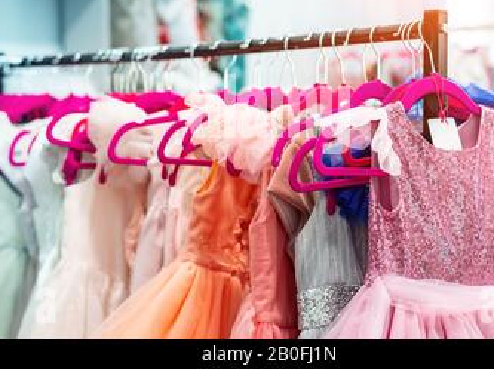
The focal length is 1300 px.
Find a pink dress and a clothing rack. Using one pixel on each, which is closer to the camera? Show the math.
Pink dress: pixel (456, 249), depth ≈ 279.9 cm
Clothing rack: pixel (258, 46), depth ≈ 324.8 cm
Compare the depths: 279.9 < 324.8
Closer: pink dress
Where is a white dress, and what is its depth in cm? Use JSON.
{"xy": [94, 231], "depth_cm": 347.2}
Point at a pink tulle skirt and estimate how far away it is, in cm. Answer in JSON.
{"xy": [463, 310], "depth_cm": 270.0}
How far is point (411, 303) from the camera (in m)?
2.691
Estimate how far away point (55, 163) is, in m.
3.568
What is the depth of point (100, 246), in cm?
348.2
